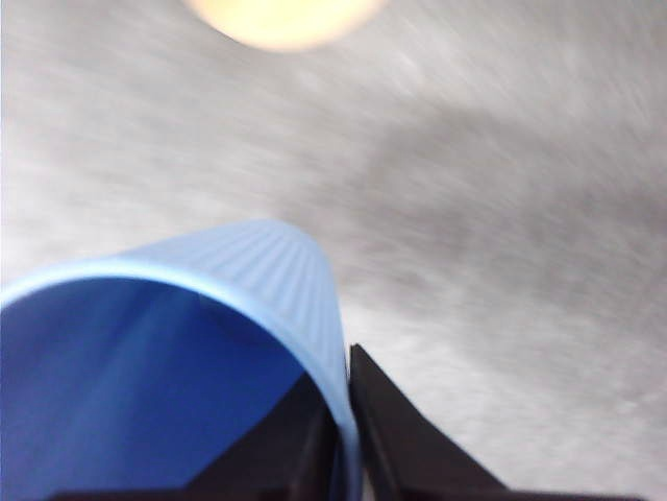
<question>The surface at (103, 301) vs the surface at (492, 459): is the first one nearer the camera? Return a boolean.</question>
<answer>true</answer>
<question>Between the surface at (139, 58) and the surface at (226, 278), which is at greater depth?</question>
<answer>the surface at (139, 58)</answer>
<question>Judging from the image, how far is the surface at (226, 278) from the surface at (492, 459)?</question>
<answer>0.162 m</answer>
<question>Which of these two is further from the camera: the surface at (314, 103), the surface at (494, 303)?</question>
<answer>the surface at (314, 103)</answer>
<question>What's the depth of the surface at (590, 264) in this frame?</question>
<answer>0.184 m</answer>
<question>What's the 3D distance the surface at (494, 303) to the surface at (103, 301)?</question>
<answer>0.146 m</answer>
<question>Please give distance of the surface at (314, 103) from the surface at (139, 58).</question>
<answer>0.116 m</answer>
